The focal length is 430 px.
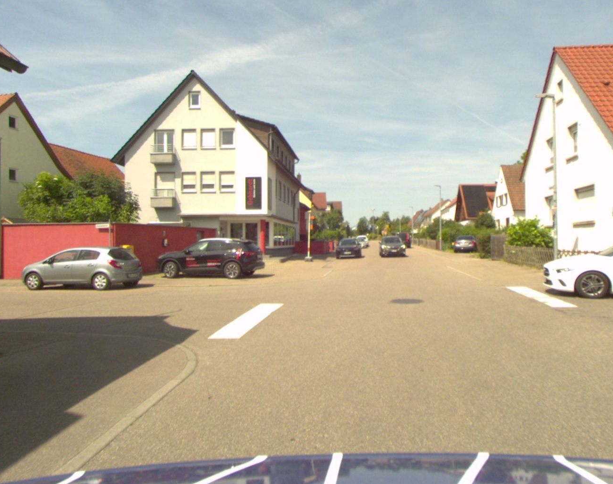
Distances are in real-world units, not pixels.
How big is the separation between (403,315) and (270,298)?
4.49m

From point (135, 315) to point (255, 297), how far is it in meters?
3.37

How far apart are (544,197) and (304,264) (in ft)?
44.9

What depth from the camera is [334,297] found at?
1164 centimetres

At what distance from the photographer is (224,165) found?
1101 inches

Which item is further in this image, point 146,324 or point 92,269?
point 92,269

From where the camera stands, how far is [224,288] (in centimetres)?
1547

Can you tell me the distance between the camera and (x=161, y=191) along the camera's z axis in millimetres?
28367

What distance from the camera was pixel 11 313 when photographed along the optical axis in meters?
10.9

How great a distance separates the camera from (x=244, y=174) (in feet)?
90.7

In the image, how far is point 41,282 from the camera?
15042mm

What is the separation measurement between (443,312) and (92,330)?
22.9 ft

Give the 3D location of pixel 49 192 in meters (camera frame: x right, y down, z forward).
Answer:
(-13.86, -2.68, 24.70)

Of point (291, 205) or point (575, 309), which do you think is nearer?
point (575, 309)

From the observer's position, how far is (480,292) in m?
11.8

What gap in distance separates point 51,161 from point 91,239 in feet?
43.0

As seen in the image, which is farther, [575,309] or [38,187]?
[38,187]

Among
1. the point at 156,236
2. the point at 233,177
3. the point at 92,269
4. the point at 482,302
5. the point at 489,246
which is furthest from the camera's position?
the point at 233,177

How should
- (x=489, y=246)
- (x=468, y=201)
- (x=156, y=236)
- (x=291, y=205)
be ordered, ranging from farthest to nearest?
1. (x=468, y=201)
2. (x=291, y=205)
3. (x=489, y=246)
4. (x=156, y=236)

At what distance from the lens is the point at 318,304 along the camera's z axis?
10.6 metres

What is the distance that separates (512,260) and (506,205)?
95.4ft

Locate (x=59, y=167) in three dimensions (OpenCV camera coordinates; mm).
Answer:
(-15906, -4827, 29370)

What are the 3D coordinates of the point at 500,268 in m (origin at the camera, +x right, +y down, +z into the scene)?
(8.35, 1.16, 17.84)
